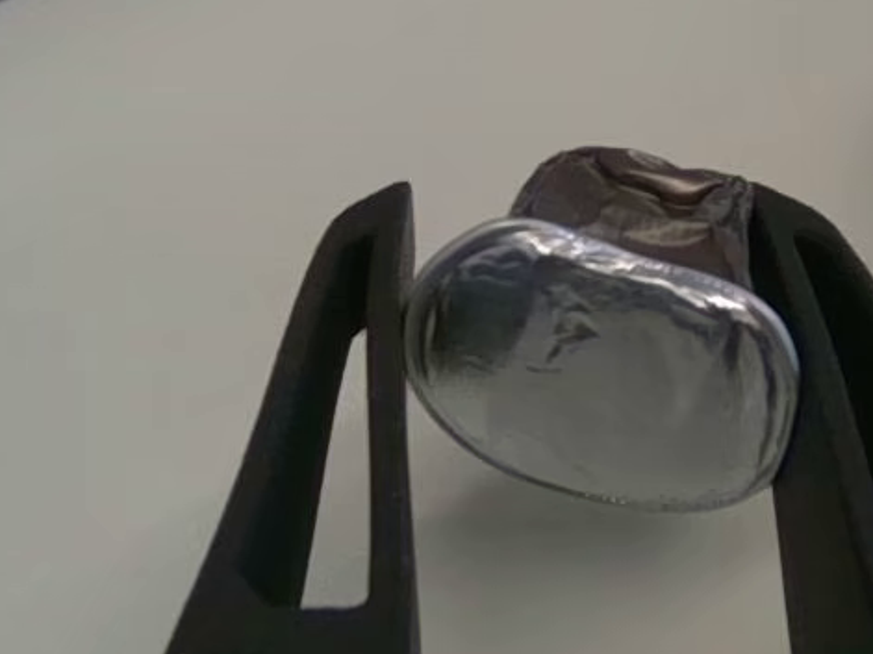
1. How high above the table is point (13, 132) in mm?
0 mm
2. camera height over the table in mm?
148 mm
